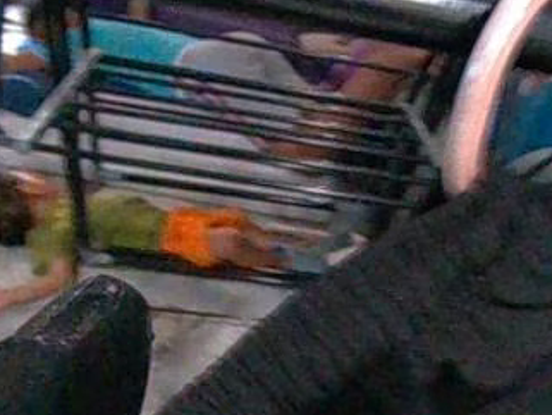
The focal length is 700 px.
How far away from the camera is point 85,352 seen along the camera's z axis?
0.255 feet

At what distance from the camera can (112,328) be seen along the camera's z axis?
0.087m

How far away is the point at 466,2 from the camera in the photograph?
0.496 feet

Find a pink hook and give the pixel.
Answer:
[502,54]

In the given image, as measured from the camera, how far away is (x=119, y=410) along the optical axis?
90mm

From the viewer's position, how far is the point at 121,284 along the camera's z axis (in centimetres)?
10.0

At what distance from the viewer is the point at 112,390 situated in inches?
3.41

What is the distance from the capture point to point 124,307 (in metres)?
0.093
